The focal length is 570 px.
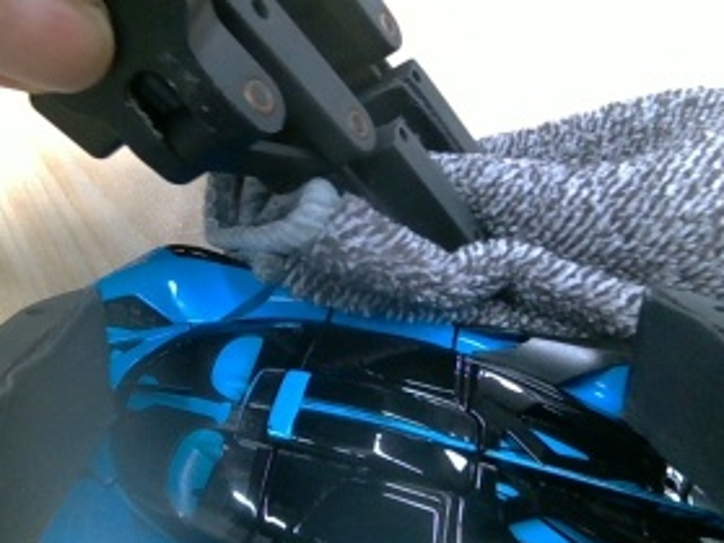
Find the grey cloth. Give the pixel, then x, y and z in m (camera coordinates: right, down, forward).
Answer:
(600, 214), at (0.044, -0.011, 0.109)

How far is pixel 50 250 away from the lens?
0.470 ft

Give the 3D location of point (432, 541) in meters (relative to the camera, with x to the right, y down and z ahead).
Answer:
(0.009, 0.037, 0.077)

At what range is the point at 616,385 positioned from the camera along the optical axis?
97mm

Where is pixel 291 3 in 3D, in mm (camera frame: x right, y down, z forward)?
(-14, -53, 111)

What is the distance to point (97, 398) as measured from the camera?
0.255ft

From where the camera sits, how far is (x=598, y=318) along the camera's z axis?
10.6cm

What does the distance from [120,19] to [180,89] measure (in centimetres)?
1.1

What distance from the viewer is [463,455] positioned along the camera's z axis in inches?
3.22

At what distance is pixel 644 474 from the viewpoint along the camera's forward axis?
0.081 m

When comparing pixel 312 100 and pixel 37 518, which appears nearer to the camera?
pixel 37 518

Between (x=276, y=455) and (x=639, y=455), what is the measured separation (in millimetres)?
52

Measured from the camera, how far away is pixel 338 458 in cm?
8.1

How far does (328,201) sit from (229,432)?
0.042 meters

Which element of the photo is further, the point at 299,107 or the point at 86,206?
the point at 86,206

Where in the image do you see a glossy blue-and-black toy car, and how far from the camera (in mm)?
[354, 448], 81 mm

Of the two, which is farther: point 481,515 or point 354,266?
point 354,266

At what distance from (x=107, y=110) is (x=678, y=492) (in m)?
0.094

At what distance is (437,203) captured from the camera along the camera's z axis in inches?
4.19
